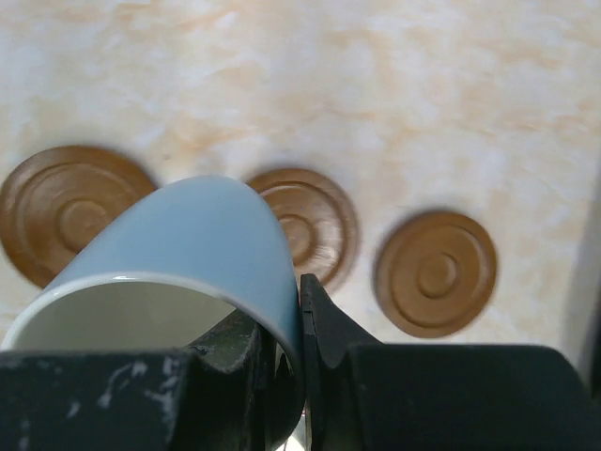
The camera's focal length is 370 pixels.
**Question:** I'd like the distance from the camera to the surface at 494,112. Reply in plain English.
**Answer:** In this image, the depth of the surface at 494,112 is roughly 0.299 metres.

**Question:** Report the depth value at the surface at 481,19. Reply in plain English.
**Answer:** Looking through the camera, the surface at 481,19 is about 0.284 metres away.

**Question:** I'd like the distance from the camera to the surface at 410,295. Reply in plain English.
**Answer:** From the lens, the surface at 410,295 is about 0.307 metres away.

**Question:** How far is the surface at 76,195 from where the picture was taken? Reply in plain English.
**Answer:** The range from the camera to the surface at 76,195 is 0.251 metres.

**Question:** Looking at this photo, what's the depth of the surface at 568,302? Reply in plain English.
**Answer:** The distance between the lens and the surface at 568,302 is 0.346 metres.

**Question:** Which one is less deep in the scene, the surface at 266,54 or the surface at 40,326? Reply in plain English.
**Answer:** Between the surface at 266,54 and the surface at 40,326, the one closer to the camera is the surface at 40,326.

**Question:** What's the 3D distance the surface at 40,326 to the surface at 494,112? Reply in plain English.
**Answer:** The real-world distance between the surface at 40,326 and the surface at 494,112 is approximately 0.328 metres.

